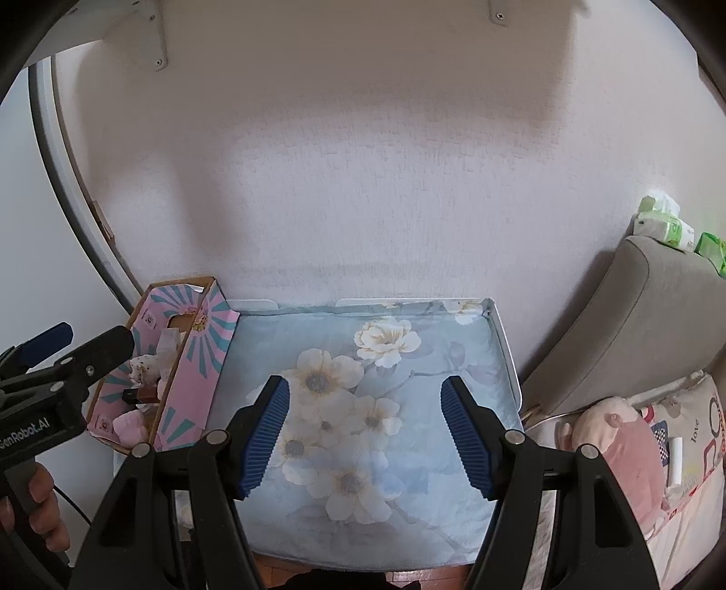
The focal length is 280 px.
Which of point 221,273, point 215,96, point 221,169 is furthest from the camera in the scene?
point 221,273

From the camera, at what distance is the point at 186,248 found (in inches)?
15.33

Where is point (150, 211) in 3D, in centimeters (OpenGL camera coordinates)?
(-32.8, 14.0, -32.1)

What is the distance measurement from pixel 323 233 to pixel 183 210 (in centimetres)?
21.9

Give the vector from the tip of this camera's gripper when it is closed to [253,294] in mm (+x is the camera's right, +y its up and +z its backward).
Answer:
(-193, 51, -333)

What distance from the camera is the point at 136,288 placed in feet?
1.44

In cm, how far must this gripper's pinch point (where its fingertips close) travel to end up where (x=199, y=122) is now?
33.4

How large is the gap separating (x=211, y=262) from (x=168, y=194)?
142 mm

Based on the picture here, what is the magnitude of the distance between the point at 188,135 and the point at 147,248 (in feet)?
0.77

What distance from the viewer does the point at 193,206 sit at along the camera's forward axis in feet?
1.10

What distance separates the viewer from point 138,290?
0.45 m

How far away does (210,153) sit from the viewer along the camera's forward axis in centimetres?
27.6

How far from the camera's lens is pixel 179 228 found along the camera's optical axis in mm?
359

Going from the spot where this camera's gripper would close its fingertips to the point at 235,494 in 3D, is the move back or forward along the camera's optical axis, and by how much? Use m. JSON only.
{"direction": "back", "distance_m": 0.069}

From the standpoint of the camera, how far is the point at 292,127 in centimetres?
26.0

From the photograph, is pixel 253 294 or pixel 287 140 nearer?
pixel 287 140

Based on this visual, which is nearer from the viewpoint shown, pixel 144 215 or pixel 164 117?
pixel 164 117

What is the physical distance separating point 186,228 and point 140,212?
0.09 metres

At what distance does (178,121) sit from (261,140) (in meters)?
0.12

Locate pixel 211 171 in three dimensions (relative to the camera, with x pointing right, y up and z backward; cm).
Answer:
(-19.9, 17.1, -29.8)

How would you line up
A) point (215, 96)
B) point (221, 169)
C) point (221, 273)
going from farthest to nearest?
point (221, 273) → point (221, 169) → point (215, 96)

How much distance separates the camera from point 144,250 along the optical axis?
1.233 feet

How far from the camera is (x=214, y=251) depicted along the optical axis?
0.40 m

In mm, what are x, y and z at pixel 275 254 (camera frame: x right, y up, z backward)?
(-130, 71, -396)

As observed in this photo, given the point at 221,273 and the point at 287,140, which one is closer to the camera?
the point at 287,140

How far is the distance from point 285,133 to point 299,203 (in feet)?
0.31
